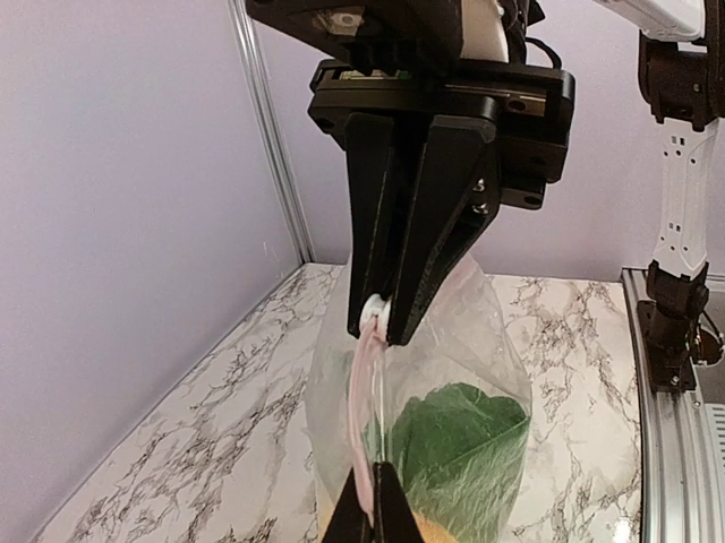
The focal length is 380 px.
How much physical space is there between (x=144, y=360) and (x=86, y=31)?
1.841ft

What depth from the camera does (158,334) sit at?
0.60 meters

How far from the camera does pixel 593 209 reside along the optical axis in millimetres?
610

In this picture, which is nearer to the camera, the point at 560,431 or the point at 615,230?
the point at 560,431

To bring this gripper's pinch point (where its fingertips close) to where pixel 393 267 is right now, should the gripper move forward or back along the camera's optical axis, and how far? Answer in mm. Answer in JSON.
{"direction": "forward", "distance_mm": 47}

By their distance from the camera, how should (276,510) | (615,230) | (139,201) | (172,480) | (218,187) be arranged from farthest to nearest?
1. (218,187)
2. (615,230)
3. (139,201)
4. (172,480)
5. (276,510)

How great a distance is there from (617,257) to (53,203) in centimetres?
96.1

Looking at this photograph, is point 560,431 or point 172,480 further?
point 172,480

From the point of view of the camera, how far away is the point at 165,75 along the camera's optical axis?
1.812 feet

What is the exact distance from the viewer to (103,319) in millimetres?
501

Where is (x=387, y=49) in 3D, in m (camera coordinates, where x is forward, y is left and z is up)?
(0.089, -0.005, 0.061)

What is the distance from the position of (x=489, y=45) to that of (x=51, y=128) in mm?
589

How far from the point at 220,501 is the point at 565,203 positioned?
72.0 centimetres

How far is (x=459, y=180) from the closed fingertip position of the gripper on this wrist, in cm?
9.1

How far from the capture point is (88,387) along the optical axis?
474mm

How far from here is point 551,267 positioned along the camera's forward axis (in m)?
0.70

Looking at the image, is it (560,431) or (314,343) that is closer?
(560,431)

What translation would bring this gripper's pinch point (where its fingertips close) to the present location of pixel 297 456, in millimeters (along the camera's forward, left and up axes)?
(352, 93, -172)

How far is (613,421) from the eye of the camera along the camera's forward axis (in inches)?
14.94

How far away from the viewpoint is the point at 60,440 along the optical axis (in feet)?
1.37

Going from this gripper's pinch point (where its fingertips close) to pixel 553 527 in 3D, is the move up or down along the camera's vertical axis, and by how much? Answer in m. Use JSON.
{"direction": "down", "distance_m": 0.195}

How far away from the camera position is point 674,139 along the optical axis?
0.944 feet

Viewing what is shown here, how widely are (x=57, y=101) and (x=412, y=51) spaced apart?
596mm

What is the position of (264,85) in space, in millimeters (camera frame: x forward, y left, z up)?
(743, 230, 424)

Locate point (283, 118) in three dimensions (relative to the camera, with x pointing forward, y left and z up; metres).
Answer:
(0.778, 0.189, 0.355)

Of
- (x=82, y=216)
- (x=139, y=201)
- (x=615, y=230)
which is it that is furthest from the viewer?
(x=615, y=230)

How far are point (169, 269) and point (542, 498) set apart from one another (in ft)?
2.15
